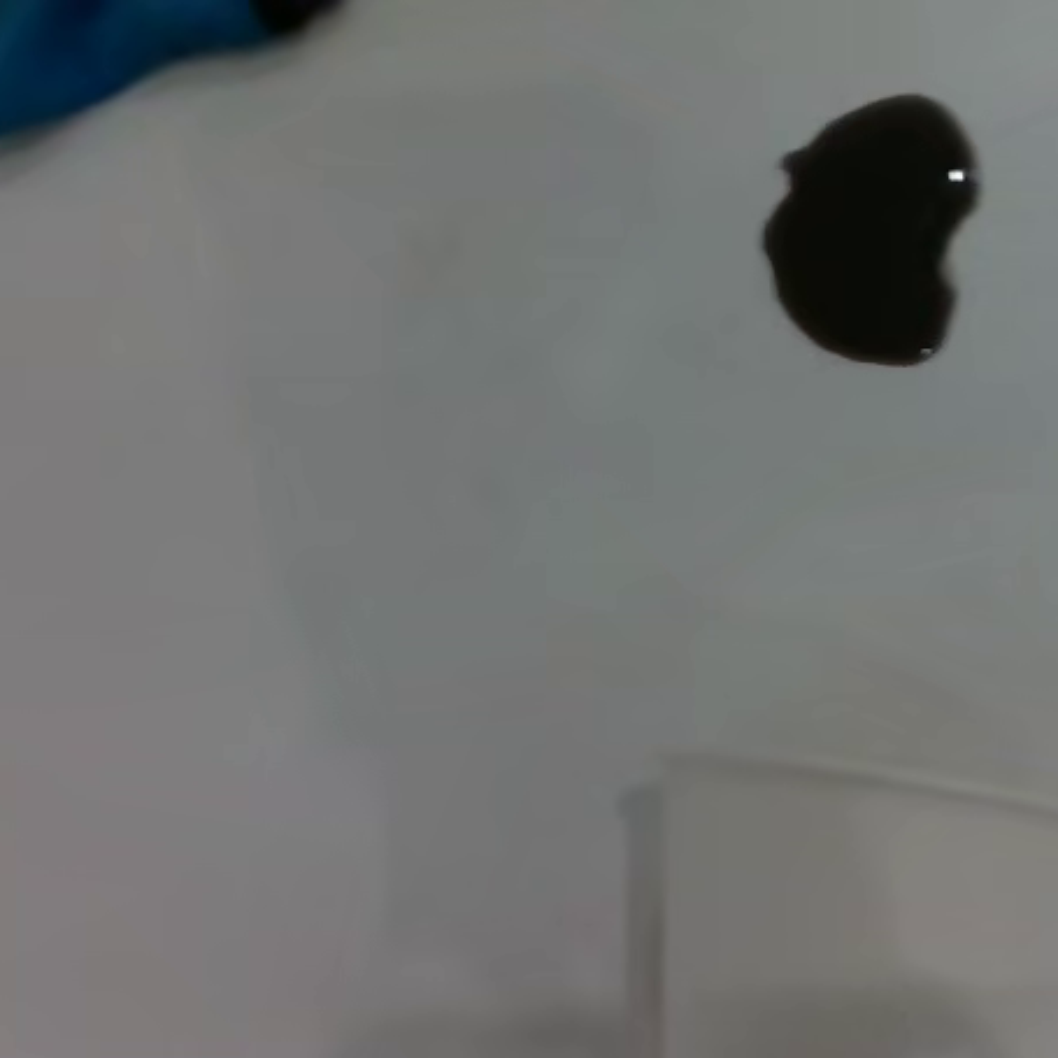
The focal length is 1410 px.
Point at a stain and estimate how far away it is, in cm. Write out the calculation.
Pixel: (873, 229)
Edge pixels: (776, 203), (949, 241)
Size in pixels = sqrt((949 - 776)^2 + (241 - 203)^2) = 177 px
Actual size: about 3.5 cm
Depth = focal length * actual size / size in pixels = 1410 * 3.5 / 177 = 27.9 cm
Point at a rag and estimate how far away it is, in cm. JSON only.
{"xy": [70, 66], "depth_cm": 34.7}
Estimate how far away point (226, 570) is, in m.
0.307
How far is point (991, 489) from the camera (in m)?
0.261
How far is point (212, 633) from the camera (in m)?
0.303
